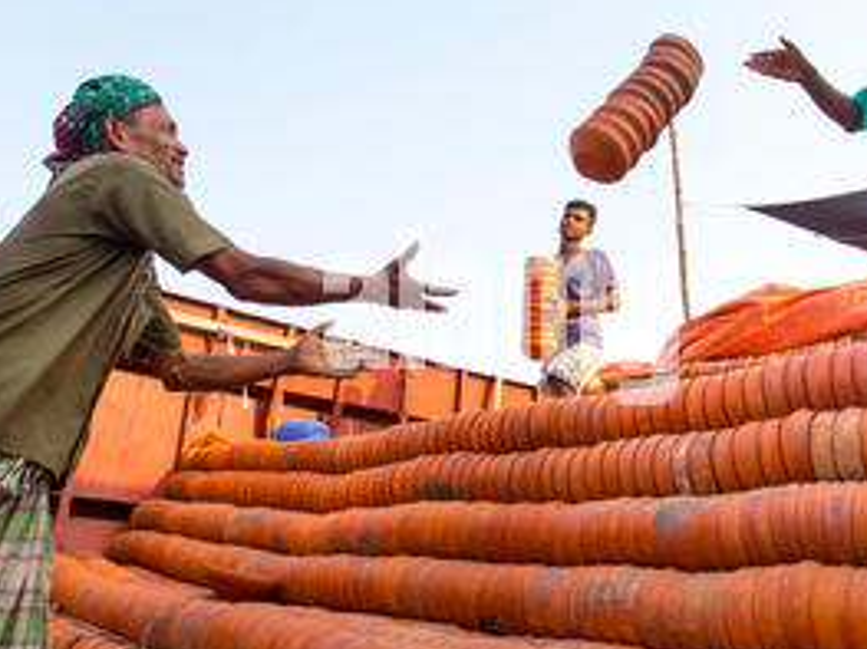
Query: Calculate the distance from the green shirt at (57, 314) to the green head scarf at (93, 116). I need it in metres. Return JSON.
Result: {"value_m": 0.48}
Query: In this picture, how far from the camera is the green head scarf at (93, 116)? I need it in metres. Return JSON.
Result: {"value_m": 1.85}
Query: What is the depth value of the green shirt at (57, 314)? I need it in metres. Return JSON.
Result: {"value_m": 1.59}
